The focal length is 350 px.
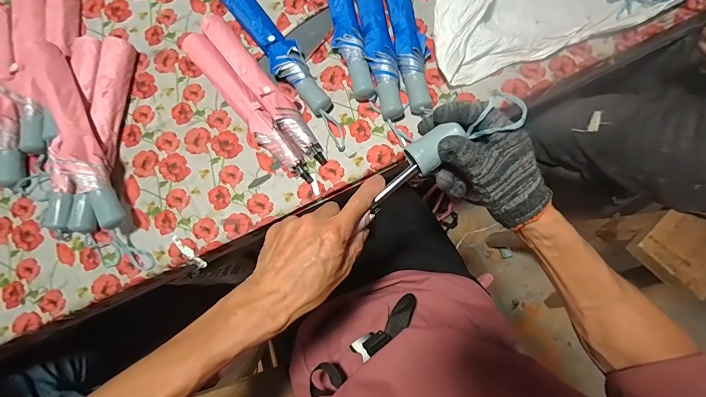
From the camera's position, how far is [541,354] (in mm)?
1183

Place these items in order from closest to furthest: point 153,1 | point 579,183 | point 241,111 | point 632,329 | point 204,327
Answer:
point 204,327 → point 632,329 → point 241,111 → point 153,1 → point 579,183

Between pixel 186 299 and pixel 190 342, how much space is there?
39.84 inches

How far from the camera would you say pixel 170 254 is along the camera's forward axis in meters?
0.578

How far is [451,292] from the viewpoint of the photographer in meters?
0.502

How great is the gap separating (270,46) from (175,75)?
0.656 ft

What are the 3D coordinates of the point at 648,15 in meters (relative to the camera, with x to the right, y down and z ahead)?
(0.513, -0.318, 0.606)

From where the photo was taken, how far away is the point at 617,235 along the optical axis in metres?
0.772

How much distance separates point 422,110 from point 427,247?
9.27 inches

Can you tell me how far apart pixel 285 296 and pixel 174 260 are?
366mm

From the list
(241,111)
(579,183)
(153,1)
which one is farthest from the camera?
(579,183)

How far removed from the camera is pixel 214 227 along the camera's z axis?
0.585m

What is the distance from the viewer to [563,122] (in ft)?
2.322

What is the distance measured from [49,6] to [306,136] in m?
0.584

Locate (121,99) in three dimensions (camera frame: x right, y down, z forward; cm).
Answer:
(-41.7, -17.8, 62.3)

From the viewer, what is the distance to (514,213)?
34.3 cm

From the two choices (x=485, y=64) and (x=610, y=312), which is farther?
(x=485, y=64)

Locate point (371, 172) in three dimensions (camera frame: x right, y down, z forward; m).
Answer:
(0.032, -0.045, 0.595)

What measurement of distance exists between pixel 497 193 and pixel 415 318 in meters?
0.208

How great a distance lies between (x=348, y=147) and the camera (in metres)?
0.604

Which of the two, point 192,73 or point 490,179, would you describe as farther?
point 192,73

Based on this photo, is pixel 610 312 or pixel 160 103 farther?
pixel 160 103

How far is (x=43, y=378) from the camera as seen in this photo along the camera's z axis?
76.3cm
